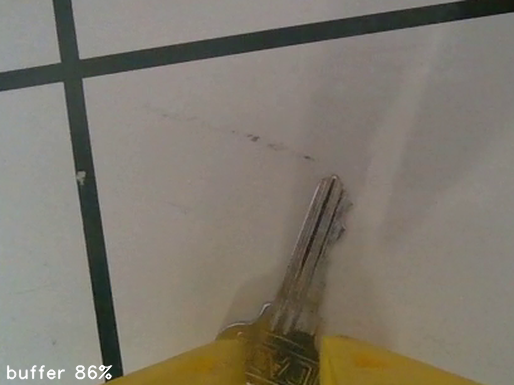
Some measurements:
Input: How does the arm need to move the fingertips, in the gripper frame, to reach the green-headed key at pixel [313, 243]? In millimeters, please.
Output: Right 6 mm, up 16 mm and forward 16 mm.
